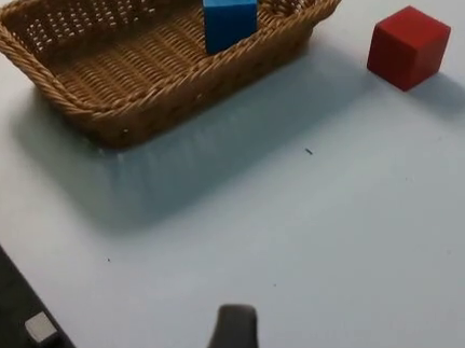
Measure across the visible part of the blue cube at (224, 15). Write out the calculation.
Real span ≈ 4.8 cm
Edge pixels: (204, 15), (256, 15)
Apparent span = 256 - 204 = 52 px
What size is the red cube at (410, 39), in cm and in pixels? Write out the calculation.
Real span ≈ 6.8 cm
Edge pixels: (389, 81), (424, 14)
Apparent span = √((424 - 389)² + (81 - 14)²) = 76 px
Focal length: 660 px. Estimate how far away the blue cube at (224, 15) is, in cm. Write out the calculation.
Depth = focal length × real span / apparent span = 660 × 4.8 / 52 = 60.9 cm
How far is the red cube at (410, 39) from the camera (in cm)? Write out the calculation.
Depth = focal length × real span / apparent span = 660 × 6.8 / 76 = 59.1 cm
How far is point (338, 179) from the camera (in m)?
0.54
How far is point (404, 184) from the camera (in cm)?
53.3
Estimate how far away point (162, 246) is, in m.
0.49
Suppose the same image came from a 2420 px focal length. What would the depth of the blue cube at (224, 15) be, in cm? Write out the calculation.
Depth = focal length × real span / apparent span = 2420 × 4.8 / 52 = 223.4 cm
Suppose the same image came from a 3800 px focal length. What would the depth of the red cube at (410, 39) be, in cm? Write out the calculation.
Depth = focal length × real span / apparent span = 3800 × 6.8 / 76 = 340.0 cm
